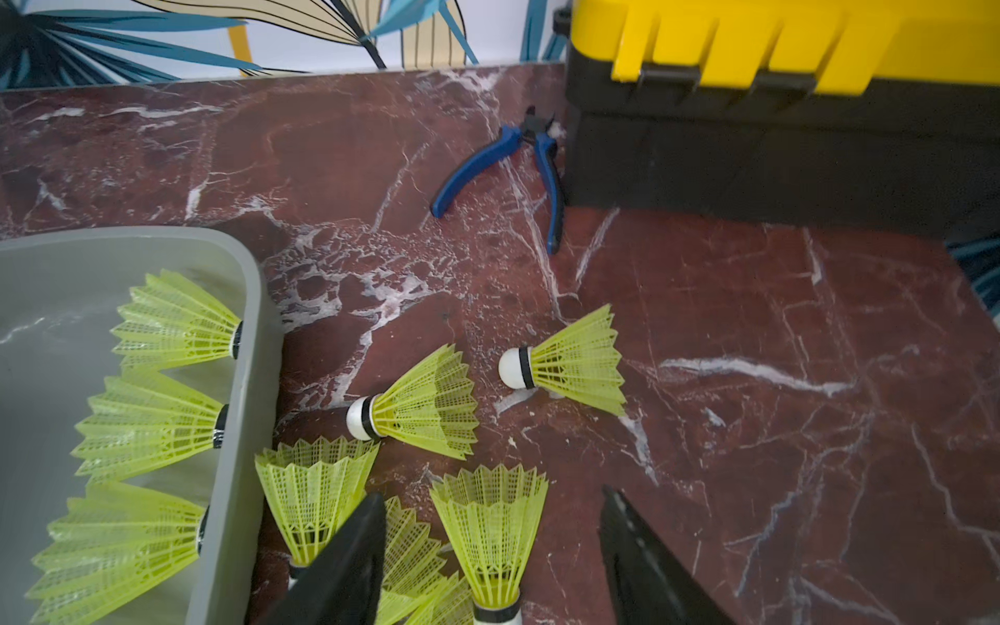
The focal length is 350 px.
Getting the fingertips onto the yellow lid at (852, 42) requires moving 16.5 centimetres to the right, 11.8 centimetres up and 13.4 centimetres forward.
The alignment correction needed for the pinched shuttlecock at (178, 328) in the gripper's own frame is 20.1 centimetres to the left and 2.3 centimetres down.
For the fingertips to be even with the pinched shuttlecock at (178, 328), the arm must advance 13.0 centimetres.
